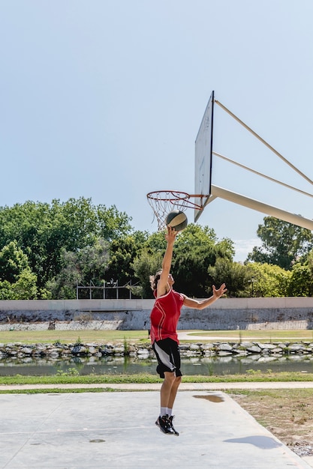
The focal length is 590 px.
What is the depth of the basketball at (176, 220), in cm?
807.0
